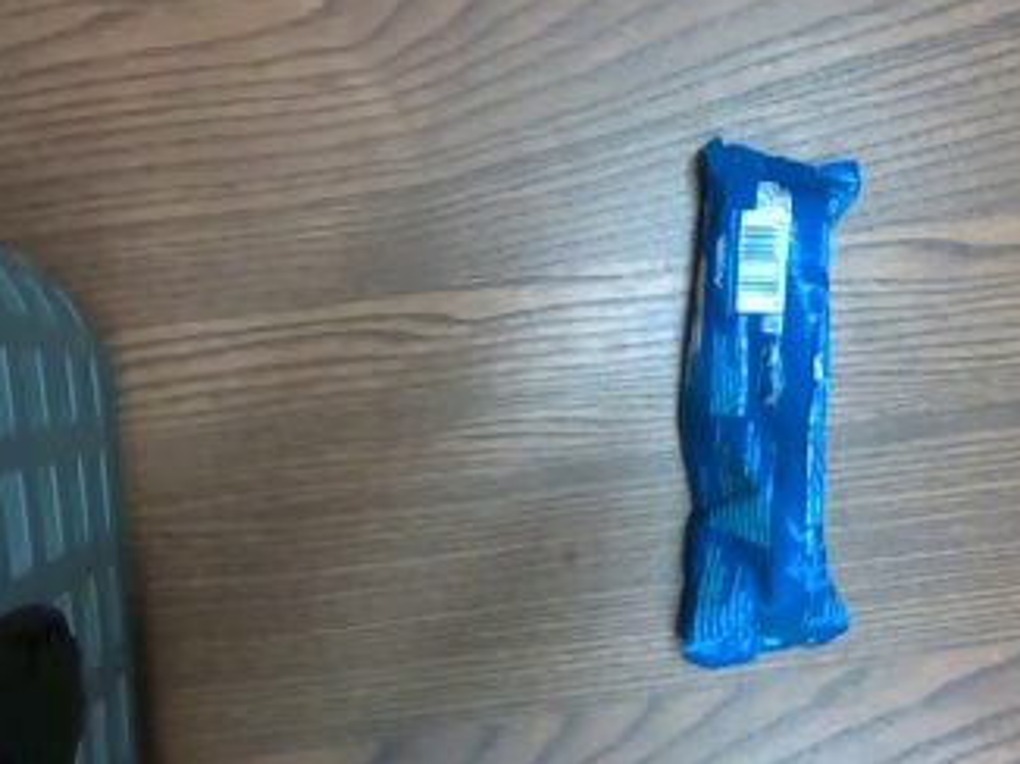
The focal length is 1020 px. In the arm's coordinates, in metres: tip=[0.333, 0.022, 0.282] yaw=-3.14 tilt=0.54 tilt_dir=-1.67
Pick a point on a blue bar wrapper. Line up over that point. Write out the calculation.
Blue bar wrapper: at (761, 418)
Spot straight below the gripper: (551, 458)
Gap right in the image: about 0.075 m
Gap up in the image: about 0.017 m
Image right, in the arm's axes = (cos(yaw), sin(yaw)) = (cos(-3.14), sin(-3.14)) = (-1.000, -0.002)
Image up, in the arm's axes = (-sin(yaw), cos(yaw)) = (0.002, -1.000)
Move = gap right * image right + gap up * image up = 0.075 * (-1.000, -0.002) + 0.017 * (0.002, -1.000) = (-0.075, -0.017) m
Goal = tip + move = (0.333, 0.022) + (-0.075, -0.017) = (0.258, 0.005) m
Distance to move = sqrt((-0.075)^2 + (-0.017)^2) = 0.077 m
Lined up already (within 0.02 m)? 0.077 >= 0.02, so no
